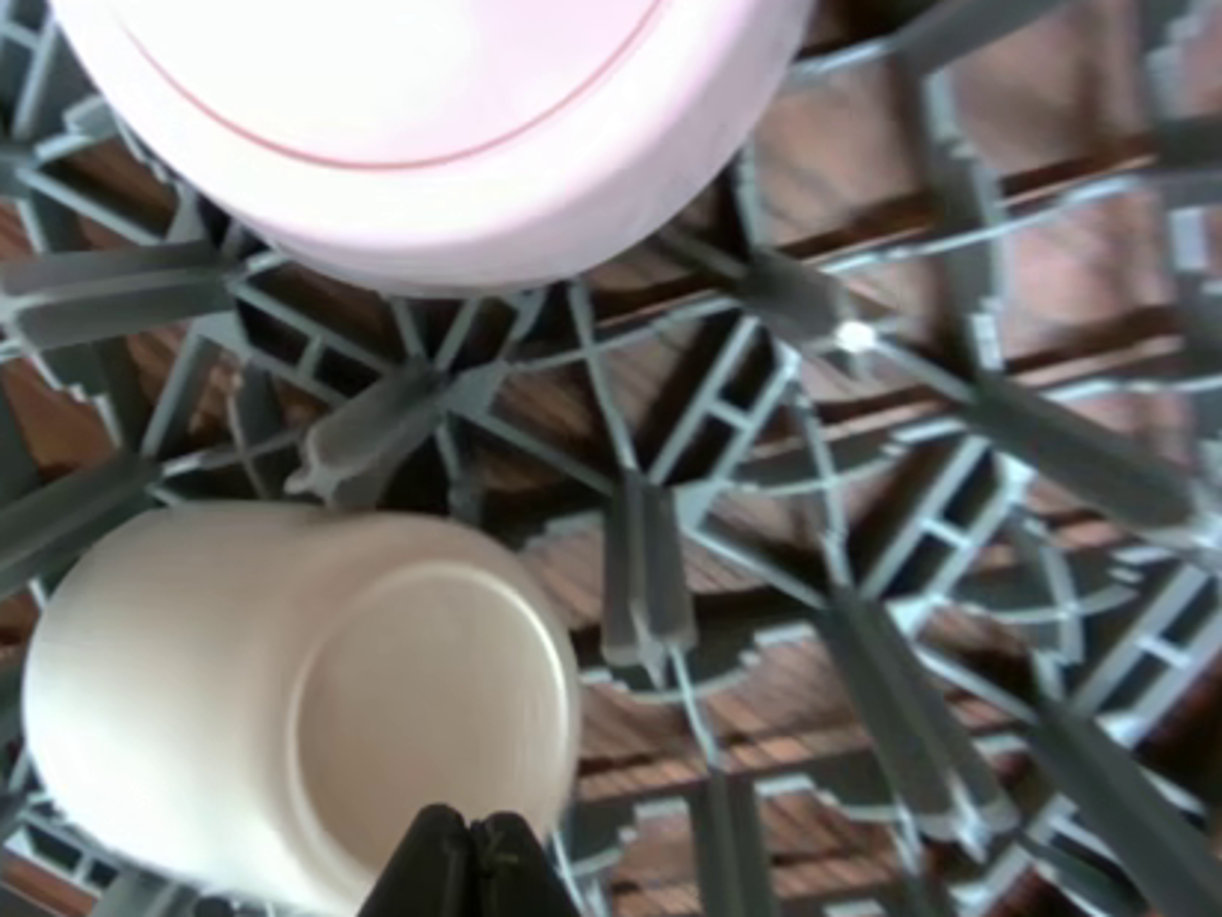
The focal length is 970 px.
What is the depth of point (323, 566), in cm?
15.2
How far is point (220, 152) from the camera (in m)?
0.127
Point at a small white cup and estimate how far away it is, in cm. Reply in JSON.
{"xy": [300, 717], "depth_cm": 14.1}
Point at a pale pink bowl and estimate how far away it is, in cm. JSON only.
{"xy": [424, 99], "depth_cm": 11.8}
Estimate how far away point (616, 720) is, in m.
0.243
